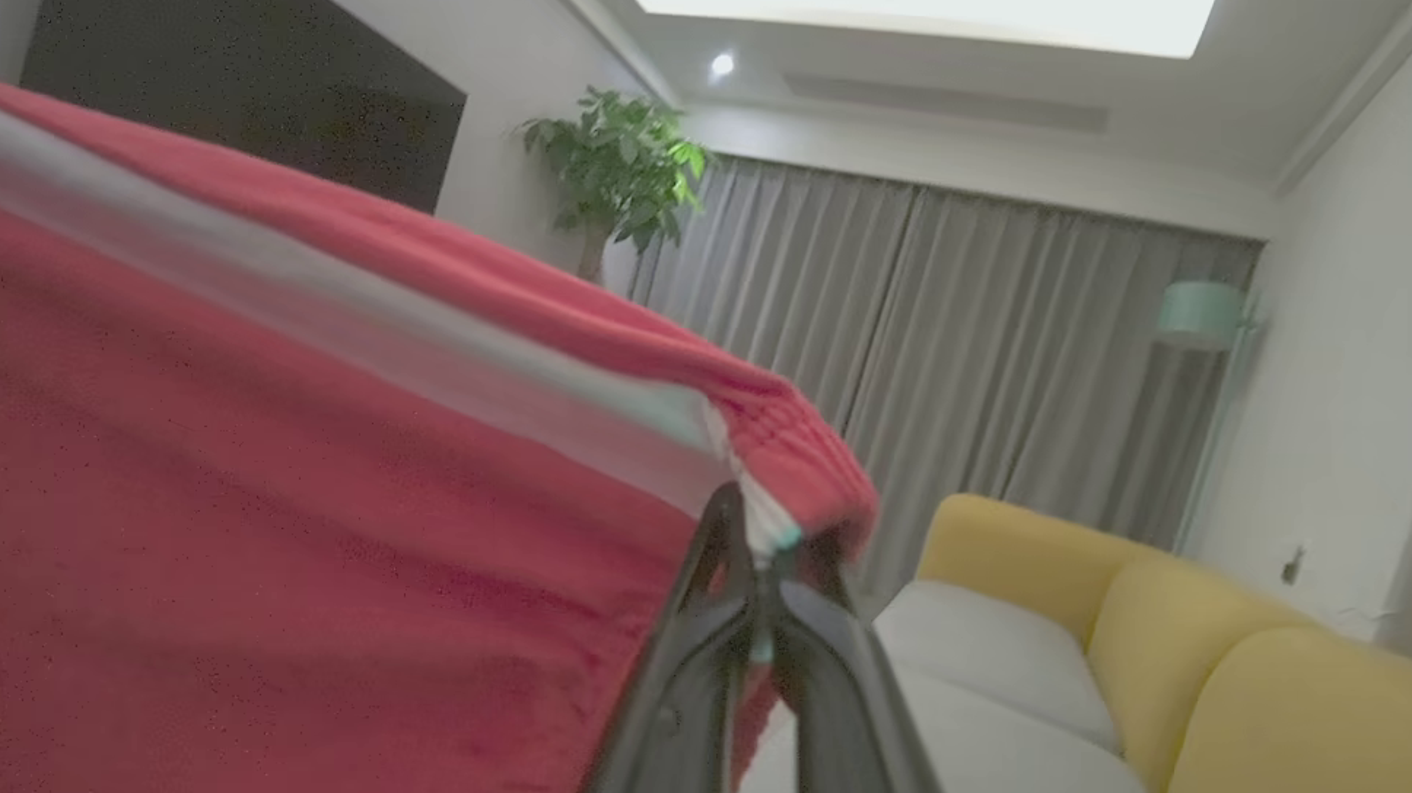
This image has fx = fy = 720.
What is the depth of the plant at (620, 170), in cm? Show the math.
Physical span: about 62.0 cm
Endpoints: (564, 195), (687, 141)
Apparent span = sqrt((687 - 564)^2 + (195 - 141)^2) = 134 px
Distance = focal length * physical span / apparent span = 720 * 62.0 / 134 = 333.1 cm
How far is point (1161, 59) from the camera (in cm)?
255.3
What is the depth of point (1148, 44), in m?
2.485
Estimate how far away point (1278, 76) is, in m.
2.470
